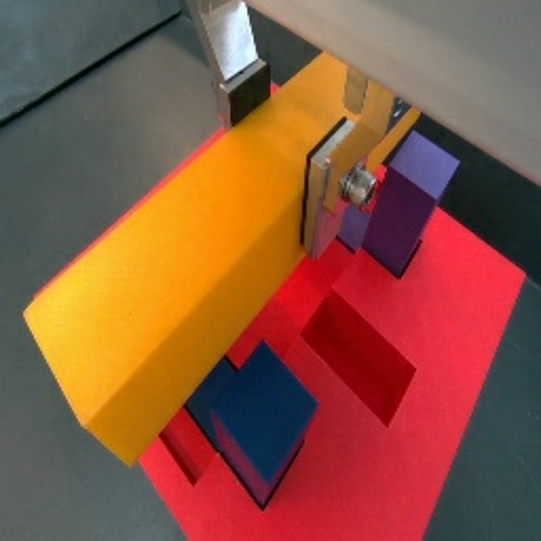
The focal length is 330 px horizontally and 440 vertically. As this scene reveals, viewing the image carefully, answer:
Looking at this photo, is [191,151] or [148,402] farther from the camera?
[191,151]

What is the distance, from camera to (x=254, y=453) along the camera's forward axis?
0.392 feet

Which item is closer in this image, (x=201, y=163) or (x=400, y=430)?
(x=201, y=163)

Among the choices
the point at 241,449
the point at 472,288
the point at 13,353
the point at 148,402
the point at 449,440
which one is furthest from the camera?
the point at 13,353

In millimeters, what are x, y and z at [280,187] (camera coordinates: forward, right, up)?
(117, 5, 22)

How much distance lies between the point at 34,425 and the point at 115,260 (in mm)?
184

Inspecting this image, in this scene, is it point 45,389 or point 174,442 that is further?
point 45,389

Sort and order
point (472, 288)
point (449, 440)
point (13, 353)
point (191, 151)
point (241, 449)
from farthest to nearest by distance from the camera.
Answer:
point (191, 151)
point (13, 353)
point (472, 288)
point (449, 440)
point (241, 449)

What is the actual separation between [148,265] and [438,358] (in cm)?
17.2

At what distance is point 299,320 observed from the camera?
0.215m

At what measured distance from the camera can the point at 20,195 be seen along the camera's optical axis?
0.307 m

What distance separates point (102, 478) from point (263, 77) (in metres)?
0.207

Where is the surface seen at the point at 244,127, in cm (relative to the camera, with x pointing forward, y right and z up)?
(13.2, -0.8, 4.3)

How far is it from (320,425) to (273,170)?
0.359 feet

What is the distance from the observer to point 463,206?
0.299 m

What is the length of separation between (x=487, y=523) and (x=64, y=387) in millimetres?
252

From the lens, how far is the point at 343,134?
112 millimetres

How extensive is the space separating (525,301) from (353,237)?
0.538 feet

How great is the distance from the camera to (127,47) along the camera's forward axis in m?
0.410

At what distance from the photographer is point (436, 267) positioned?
8.74 inches

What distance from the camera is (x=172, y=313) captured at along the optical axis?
9.3cm

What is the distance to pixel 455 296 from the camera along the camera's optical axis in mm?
213

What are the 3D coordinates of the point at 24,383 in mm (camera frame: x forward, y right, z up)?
(235, -173, -61)
